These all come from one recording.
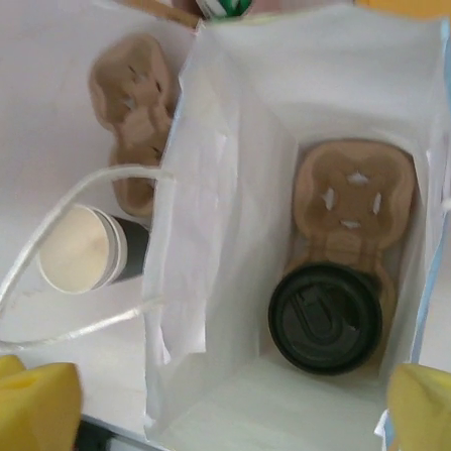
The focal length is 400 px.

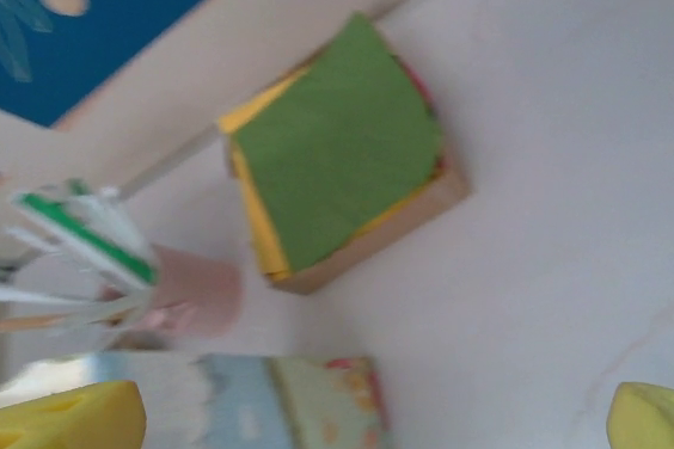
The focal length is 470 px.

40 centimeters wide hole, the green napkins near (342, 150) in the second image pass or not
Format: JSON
{"value": true}

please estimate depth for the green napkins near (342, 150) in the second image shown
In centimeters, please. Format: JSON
{"value_cm": 45}

